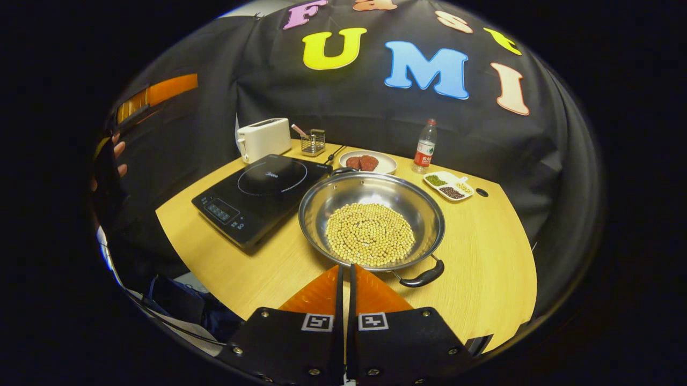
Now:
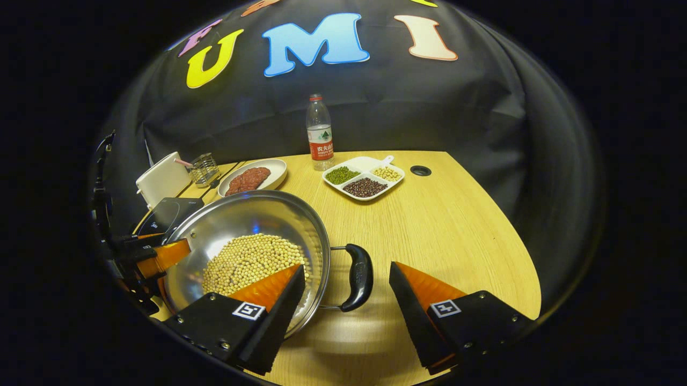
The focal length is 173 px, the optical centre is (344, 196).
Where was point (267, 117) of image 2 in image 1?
[382, 119]
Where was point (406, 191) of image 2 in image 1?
[473, 202]
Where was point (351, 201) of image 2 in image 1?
[443, 199]
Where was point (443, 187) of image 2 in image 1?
[494, 207]
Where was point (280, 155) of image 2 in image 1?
[381, 151]
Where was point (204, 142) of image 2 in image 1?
[310, 118]
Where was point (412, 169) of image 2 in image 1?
[477, 190]
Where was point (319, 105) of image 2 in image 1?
[432, 127]
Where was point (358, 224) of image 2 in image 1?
[447, 213]
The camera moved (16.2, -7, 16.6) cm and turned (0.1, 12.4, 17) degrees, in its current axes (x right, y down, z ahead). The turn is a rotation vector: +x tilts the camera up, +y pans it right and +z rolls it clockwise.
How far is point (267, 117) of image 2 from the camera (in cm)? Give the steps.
Match in image 1: (382, 119)
Lens distortion: too large to triangulate
Estimated depth ~ 48.1 cm
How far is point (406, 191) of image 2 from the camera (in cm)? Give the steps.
Match in image 1: (473, 202)
Lens distortion: too large to triangulate
Estimated depth ~ 34.0 cm
